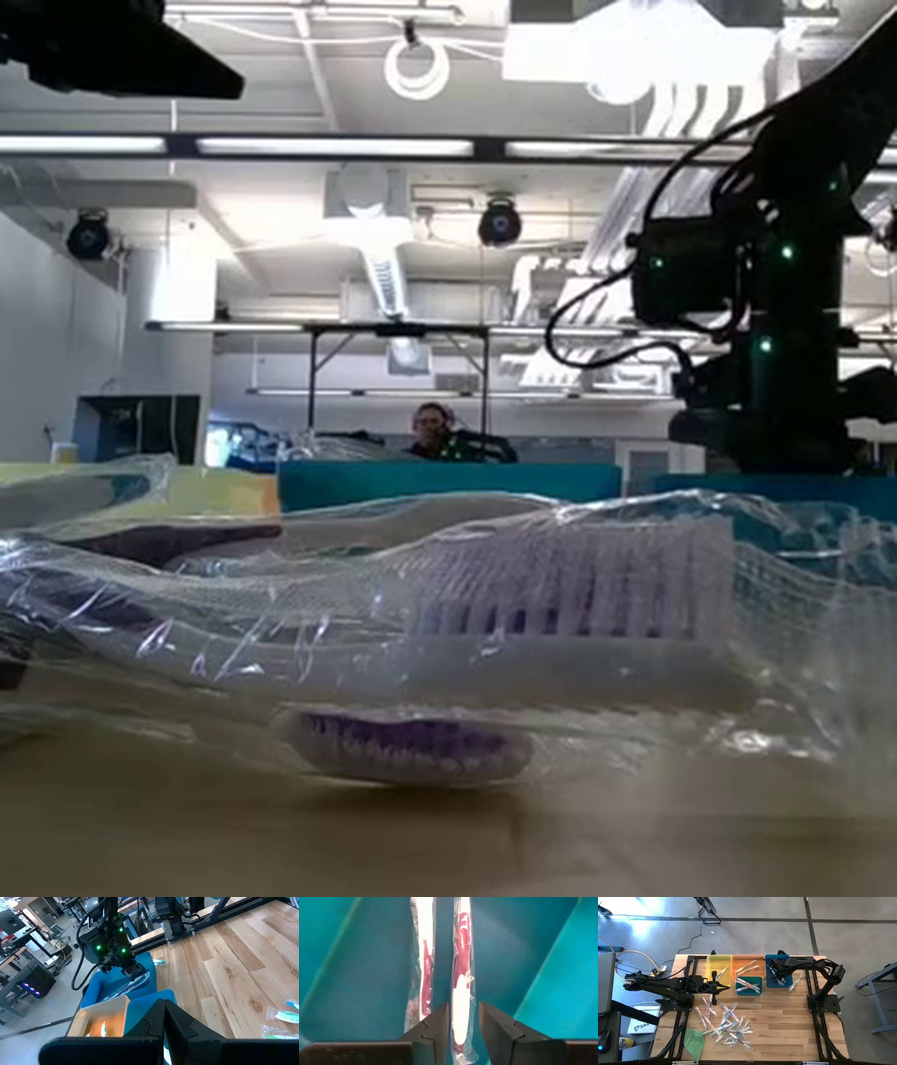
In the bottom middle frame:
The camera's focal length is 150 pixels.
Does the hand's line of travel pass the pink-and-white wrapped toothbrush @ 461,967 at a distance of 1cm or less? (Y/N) N.
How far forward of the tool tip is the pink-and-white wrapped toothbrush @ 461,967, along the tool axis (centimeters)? 1.7cm.
